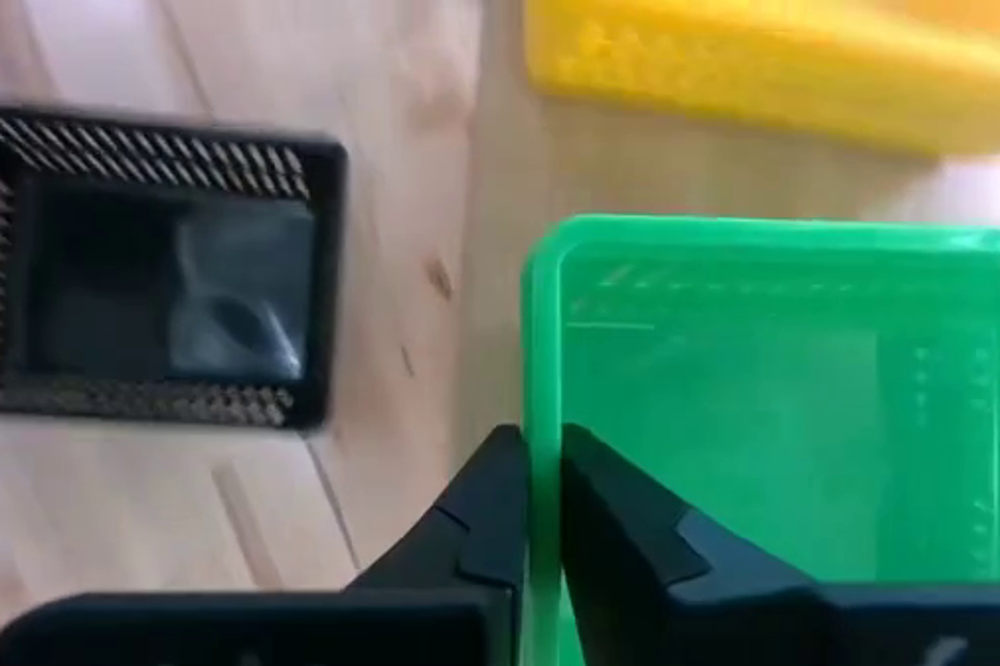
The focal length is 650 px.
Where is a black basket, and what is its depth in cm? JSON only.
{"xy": [111, 289], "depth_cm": 28.3}
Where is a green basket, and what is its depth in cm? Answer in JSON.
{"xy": [854, 376], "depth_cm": 19.8}
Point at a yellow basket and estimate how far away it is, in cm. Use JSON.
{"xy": [765, 82], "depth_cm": 26.4}
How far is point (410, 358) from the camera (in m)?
0.303
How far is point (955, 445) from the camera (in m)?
0.203
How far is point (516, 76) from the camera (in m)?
0.311
